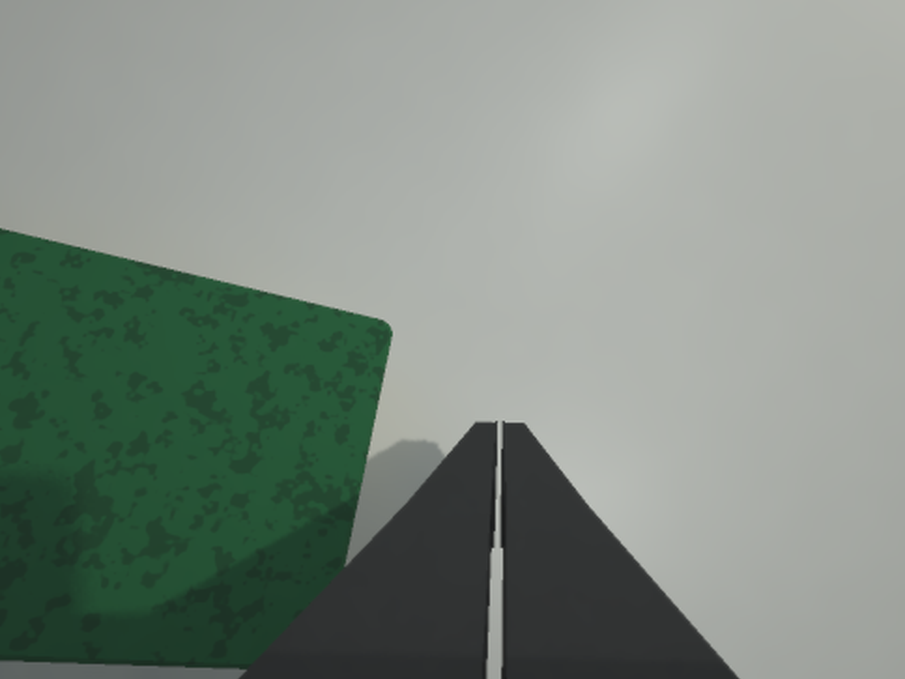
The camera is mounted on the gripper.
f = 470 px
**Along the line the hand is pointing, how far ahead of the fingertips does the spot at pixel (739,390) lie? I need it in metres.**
0.061

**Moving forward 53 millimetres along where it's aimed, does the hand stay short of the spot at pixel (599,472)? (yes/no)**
no

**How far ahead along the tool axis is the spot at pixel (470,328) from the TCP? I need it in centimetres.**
4.2

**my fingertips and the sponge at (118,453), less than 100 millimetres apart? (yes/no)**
yes

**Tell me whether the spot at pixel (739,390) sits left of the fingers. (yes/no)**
no

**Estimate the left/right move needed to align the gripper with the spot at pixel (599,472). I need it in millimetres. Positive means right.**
+30

